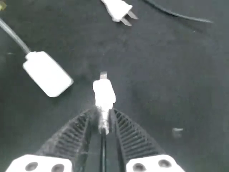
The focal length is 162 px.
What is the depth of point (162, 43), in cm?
21.0
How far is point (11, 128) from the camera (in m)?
0.193
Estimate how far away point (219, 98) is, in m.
0.223
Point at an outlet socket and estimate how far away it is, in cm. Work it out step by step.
Location: (46, 73)
Endpoints: (28, 53), (63, 91)
Span in pixels = sqrt((63 - 28)^2 + (91 - 53)^2) = 52 px
True span: about 5.8 cm
Depth = focal length * true span / span in pixels = 162 * 5.8 / 52 = 18.1 cm
